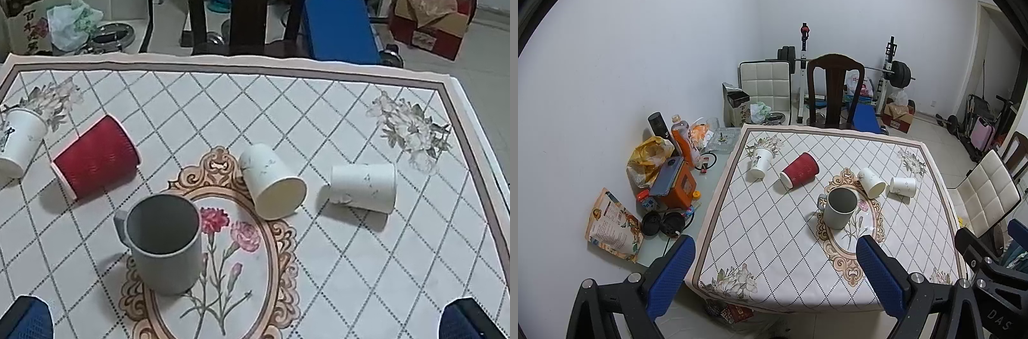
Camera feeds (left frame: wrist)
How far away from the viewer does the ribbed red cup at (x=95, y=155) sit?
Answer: around 24.0 in
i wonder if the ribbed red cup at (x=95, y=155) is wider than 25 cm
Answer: no
